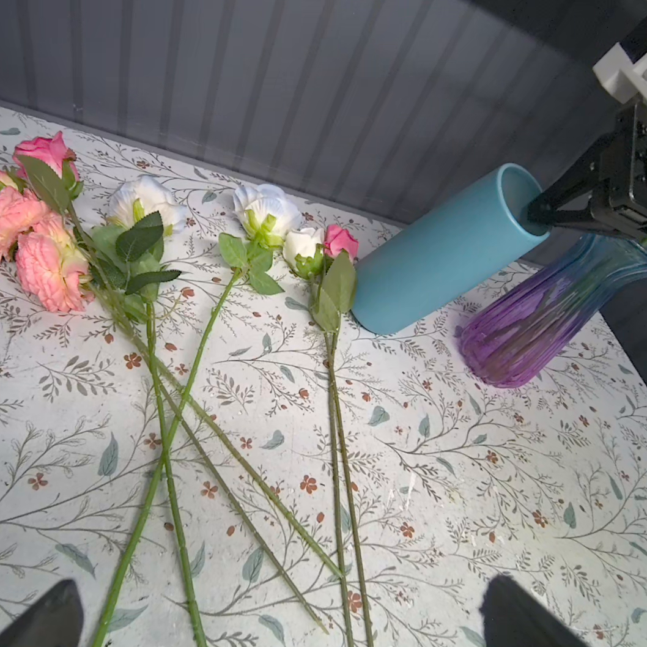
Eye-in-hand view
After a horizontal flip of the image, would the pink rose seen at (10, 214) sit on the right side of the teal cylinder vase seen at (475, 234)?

yes

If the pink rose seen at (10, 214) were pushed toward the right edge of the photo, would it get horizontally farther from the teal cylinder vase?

no

